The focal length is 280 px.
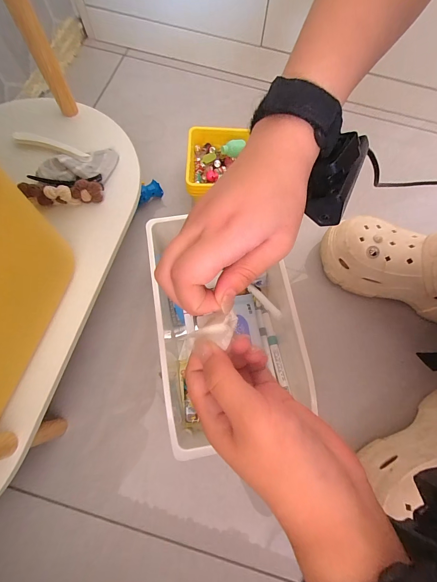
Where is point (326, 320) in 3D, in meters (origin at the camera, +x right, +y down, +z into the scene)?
(0.171, 0.047, 0.444)

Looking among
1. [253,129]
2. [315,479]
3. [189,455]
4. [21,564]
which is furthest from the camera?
[21,564]

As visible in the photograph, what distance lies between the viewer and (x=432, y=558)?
11.8cm

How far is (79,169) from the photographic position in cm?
36.4

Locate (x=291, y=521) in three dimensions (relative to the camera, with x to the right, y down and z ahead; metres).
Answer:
(0.035, 0.112, 0.135)

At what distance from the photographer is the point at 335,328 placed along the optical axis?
0.442 meters

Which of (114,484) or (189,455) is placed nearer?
(189,455)

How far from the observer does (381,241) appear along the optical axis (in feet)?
1.313

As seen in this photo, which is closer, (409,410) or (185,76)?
(409,410)

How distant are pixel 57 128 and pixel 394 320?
588 mm

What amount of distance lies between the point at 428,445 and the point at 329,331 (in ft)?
0.586

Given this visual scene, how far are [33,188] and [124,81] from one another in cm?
39.7

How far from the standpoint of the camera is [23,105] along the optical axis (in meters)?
0.409

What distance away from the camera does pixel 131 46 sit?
0.593 m

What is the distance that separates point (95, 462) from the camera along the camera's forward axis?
1.232 ft

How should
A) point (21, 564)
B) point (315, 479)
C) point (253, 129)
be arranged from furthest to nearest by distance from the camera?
point (21, 564) > point (253, 129) > point (315, 479)

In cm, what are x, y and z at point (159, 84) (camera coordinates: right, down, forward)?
(-12.3, -43.4, 58.5)

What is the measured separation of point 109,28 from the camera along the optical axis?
22.76 inches

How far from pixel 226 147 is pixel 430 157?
1.467ft

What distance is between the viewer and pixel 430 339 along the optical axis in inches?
17.05

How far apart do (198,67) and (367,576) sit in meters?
0.758

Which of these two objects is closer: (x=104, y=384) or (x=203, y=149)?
(x=104, y=384)

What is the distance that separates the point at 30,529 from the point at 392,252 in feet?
2.043
